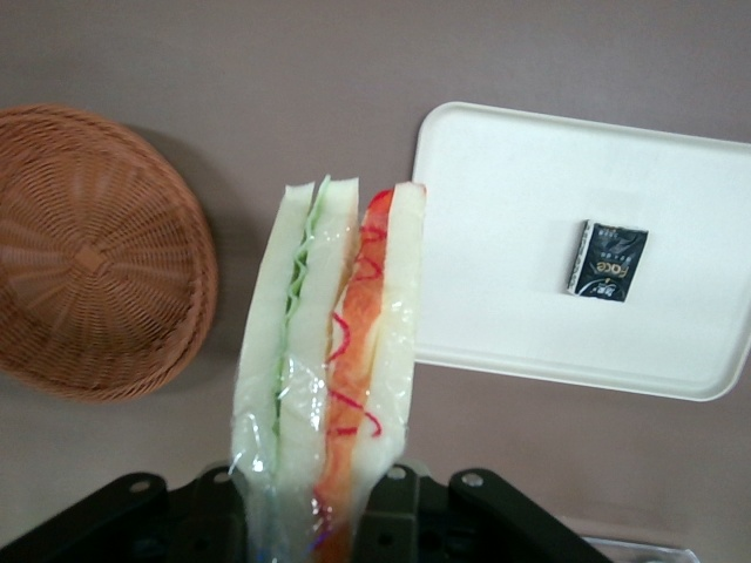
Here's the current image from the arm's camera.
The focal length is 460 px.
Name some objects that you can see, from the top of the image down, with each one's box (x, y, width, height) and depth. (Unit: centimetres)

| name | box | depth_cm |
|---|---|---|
| white tray | [413, 102, 338, 299] | 45.3 |
| brown wicker basket | [0, 106, 217, 296] | 47.8 |
| small black packet | [568, 221, 80, 80] | 43.6 |

